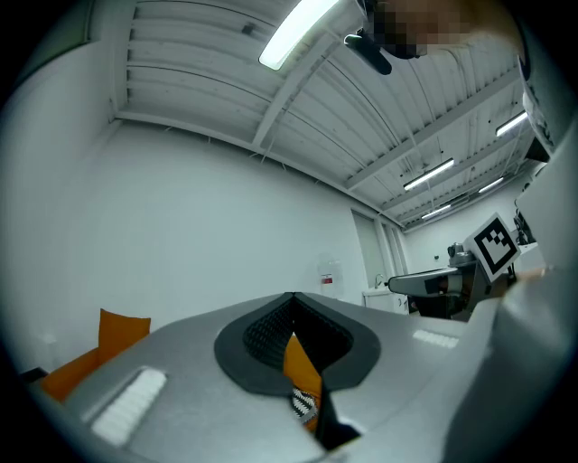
**Quick one: depth of point [274, 108]?
A) 1.1 meters
B) 0.7 meters**
A)

**Please tell me the depth of point [175, 149] as seen from the camera.
A) 1.8 meters
B) 0.6 meters
C) 1.1 meters**
C)

**Work out how far point [227, 208] is from the camera's viewpoint.
A) 2.3 meters
B) 1.2 meters**
B)

**So how far is point [274, 108] from point [399, 161]?
A) 2.3 meters
B) 5.1 meters
C) 3.4 meters**
A)

**Could you work out the distance between point [402, 201] and point [227, 208]?
A) 14.0 meters
B) 7.4 meters
C) 3.9 meters**
C)

**Estimate the camera's range to point [402, 201].
A) 4.3 meters
B) 2.9 meters**
B)

